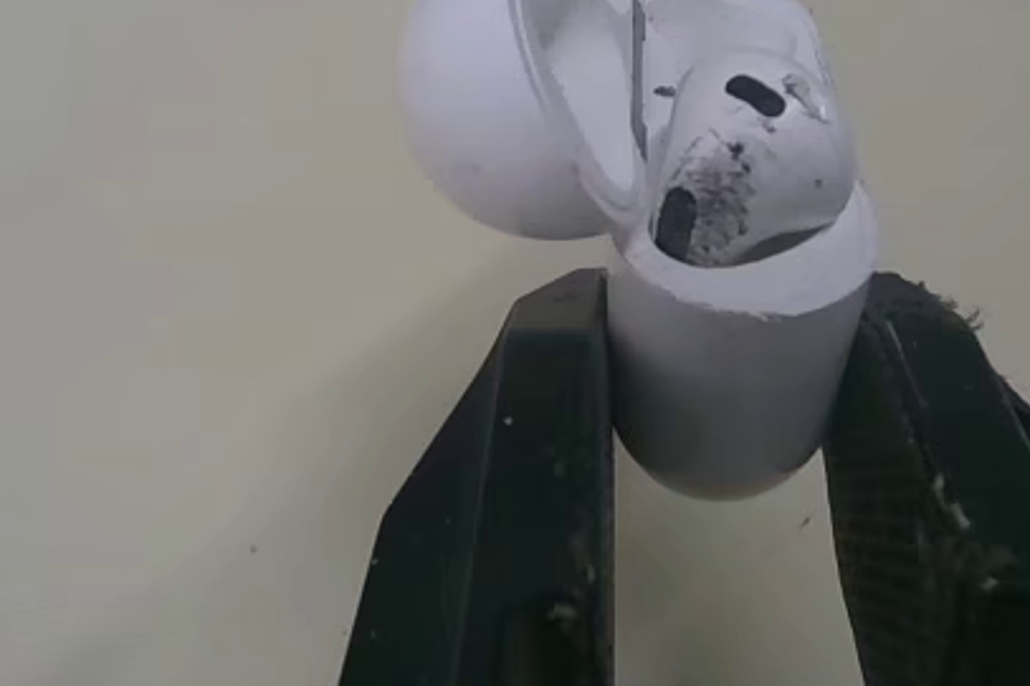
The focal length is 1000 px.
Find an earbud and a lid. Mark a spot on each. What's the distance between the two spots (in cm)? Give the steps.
Earbud: pixel (755, 163), depth ~ 7.1 cm
Lid: pixel (525, 36), depth ~ 6.7 cm
Gap across the image ~ 1.8 cm
Depth gap = 7.1 - 6.7 = 0.4 cm
Total distance = sqrt(gap across the image**2 + depth gap**2) = sqrt(1.8**2 + 0.4**2) = 1.8 cm
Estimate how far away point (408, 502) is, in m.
0.07
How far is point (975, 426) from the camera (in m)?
0.07
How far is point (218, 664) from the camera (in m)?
0.11
